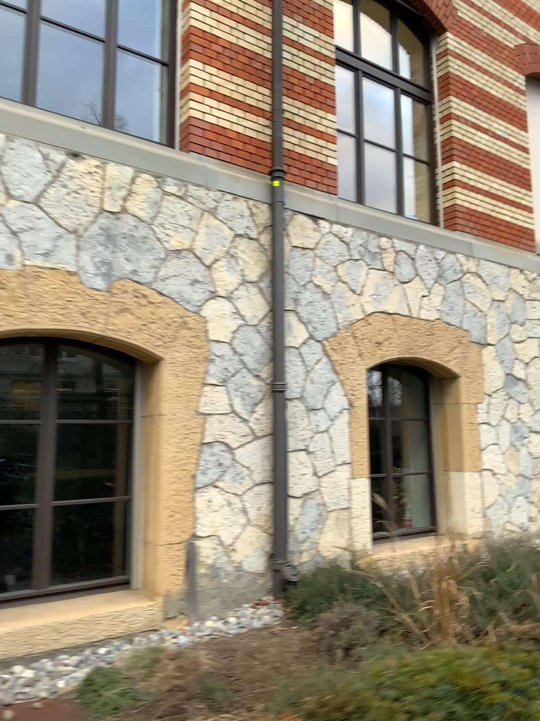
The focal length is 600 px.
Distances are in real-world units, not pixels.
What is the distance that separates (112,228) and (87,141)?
24.1 inches

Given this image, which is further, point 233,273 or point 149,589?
point 233,273

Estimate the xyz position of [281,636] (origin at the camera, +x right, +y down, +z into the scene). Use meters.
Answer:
(0.08, 1.79, 3.77)

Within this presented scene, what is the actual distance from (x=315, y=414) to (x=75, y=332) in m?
2.08

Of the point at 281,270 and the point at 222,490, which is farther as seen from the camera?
the point at 281,270

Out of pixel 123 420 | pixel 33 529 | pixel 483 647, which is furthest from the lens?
pixel 123 420

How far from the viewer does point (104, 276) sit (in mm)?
4051

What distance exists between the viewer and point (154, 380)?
168 inches

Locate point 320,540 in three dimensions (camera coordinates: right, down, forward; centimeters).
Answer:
(42, 154, 491)

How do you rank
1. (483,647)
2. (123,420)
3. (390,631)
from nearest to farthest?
(483,647) → (390,631) → (123,420)

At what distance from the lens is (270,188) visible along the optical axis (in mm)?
4898

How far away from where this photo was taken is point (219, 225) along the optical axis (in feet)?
15.2

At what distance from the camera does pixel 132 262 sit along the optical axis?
418 cm

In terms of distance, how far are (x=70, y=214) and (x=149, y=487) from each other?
1.94 m

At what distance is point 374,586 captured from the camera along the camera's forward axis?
3.83m

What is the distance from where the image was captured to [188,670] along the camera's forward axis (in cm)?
331

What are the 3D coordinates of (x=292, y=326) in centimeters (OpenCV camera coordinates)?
(19, -21, 491)

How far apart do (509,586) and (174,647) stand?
208 centimetres

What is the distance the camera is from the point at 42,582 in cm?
394

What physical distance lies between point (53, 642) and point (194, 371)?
75.6 inches

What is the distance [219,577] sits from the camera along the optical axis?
4.29 meters

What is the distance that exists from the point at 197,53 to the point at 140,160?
1.19 meters

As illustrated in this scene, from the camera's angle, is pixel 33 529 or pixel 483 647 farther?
pixel 33 529
